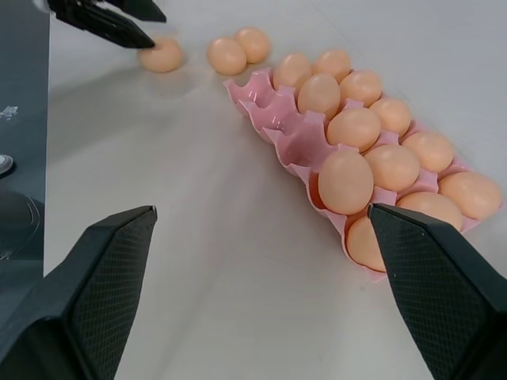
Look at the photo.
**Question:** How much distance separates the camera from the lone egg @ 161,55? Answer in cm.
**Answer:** 34.9 centimeters.

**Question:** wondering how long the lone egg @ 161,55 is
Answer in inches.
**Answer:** 1.9 inches.

